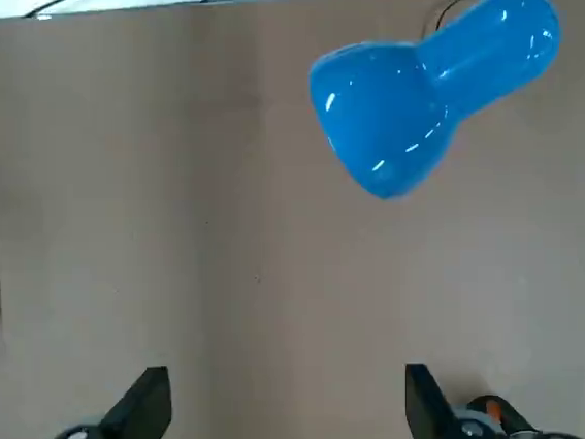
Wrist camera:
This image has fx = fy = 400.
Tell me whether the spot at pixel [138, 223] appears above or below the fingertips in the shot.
Above.

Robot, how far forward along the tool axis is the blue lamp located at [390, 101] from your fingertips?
0.086 m.

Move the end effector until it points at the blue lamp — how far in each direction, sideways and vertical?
0.052 m right, 0.117 m up.

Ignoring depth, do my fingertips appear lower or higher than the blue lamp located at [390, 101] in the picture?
Lower.

